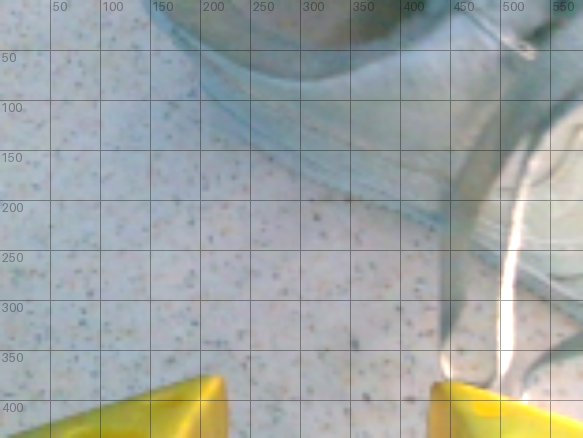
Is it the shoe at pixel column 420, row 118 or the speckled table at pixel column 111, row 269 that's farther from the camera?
speckled table

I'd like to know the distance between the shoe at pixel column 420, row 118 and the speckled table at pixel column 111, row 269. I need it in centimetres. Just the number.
15.6

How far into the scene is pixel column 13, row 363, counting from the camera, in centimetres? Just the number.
21.2

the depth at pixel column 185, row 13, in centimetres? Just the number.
10.6

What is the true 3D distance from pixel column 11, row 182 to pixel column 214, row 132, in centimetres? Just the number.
10.1

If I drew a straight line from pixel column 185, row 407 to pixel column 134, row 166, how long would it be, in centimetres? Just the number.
15.4

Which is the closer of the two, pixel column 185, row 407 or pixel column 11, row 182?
pixel column 185, row 407

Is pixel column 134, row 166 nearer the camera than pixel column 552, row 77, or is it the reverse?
pixel column 552, row 77

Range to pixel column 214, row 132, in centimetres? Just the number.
20.5

